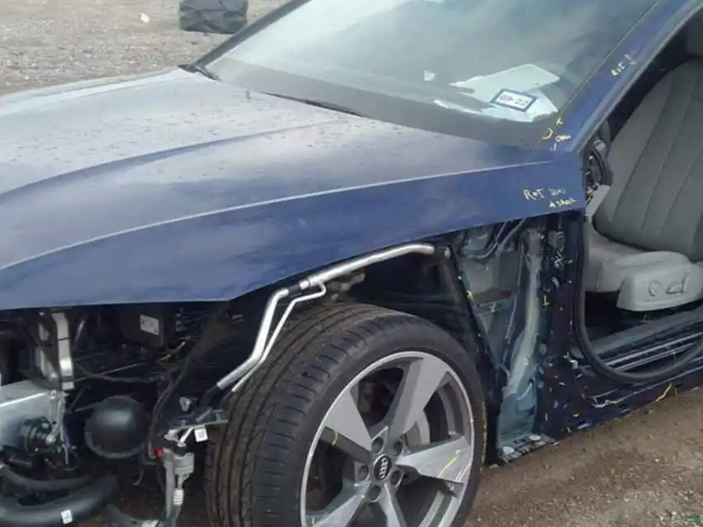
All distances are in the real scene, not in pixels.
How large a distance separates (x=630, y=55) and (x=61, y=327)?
5.64 ft

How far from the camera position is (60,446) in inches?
98.8

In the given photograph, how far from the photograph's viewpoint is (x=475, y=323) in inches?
115

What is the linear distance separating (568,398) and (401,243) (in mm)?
773

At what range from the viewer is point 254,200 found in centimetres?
261

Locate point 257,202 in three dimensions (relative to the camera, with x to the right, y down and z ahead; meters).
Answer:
(-0.21, -0.13, 2.60)

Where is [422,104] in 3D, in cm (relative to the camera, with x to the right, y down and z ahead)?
(20, -44, 325)

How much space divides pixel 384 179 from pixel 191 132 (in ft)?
2.01

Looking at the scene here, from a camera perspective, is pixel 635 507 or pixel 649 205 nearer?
pixel 635 507

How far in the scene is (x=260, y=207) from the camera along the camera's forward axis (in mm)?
2586

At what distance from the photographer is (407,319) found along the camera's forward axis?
8.89 feet

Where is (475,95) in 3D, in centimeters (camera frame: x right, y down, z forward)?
(35, -47, 325)

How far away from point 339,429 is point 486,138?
0.90 meters

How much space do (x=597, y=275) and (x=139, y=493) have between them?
158 cm

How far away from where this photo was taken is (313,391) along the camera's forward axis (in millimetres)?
2511

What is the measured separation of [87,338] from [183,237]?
353 millimetres

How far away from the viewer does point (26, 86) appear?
877 cm

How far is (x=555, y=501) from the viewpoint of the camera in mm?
3370

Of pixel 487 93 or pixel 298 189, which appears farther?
pixel 487 93

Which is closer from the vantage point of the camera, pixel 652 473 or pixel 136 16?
pixel 652 473

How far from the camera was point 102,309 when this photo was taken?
8.63ft

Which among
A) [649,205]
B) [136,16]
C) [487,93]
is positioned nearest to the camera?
[487,93]

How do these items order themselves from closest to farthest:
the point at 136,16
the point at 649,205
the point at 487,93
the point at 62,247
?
1. the point at 62,247
2. the point at 487,93
3. the point at 649,205
4. the point at 136,16
